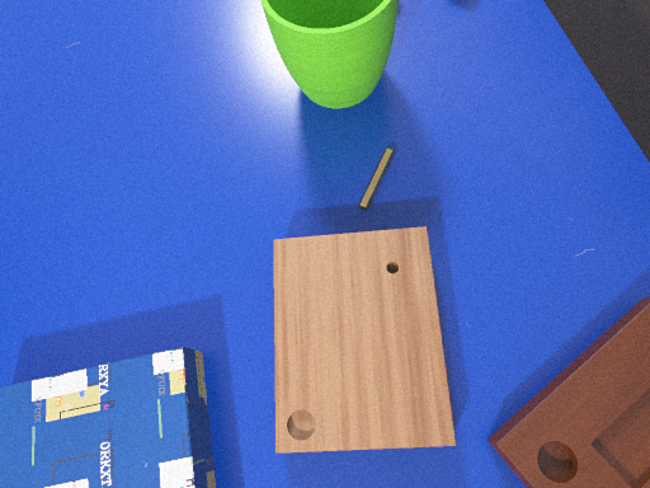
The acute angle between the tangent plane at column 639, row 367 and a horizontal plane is 0°.
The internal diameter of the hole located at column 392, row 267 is 0.007 metres.
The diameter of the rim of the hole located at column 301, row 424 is 0.015 metres.
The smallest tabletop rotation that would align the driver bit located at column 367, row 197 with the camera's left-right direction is 65°.
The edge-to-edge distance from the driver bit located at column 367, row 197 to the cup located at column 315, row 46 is 0.042 metres.
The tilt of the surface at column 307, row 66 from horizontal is 86°.
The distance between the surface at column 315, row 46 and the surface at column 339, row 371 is 0.185 metres.
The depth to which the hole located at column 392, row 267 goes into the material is 0.013 metres.
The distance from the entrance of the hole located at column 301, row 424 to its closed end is 0.004 metres.
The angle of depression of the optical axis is 70°.
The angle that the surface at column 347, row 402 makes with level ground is 0°.
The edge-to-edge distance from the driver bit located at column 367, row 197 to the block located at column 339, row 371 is 0.023 metres.
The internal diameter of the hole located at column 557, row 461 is 0.019 metres.
